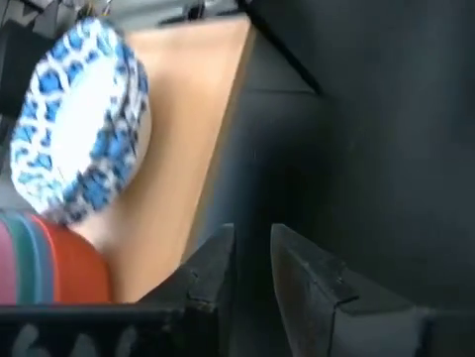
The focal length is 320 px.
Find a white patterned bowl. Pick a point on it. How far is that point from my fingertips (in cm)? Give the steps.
Where the fingertips would meet: at (254, 238), depth ≈ 11.0 cm
White patterned bowl: at (79, 142), depth ≈ 34.0 cm
Ahead = object depth - fingertip depth = 34.0 - 11.0 = 23.0 cm
Right of the fingertips ≈ -16.4 cm
Down from the fingertips ≈ -6.2 cm
Straight-line distance = sqrt(ahead^2 + right^2 + down^2) = sqrt(23.0^2 + (-16.4)^2 + (-6.2)^2) = 28.9 cm
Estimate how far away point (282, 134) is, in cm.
39.9
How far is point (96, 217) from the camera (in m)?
0.35
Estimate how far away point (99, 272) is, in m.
0.30
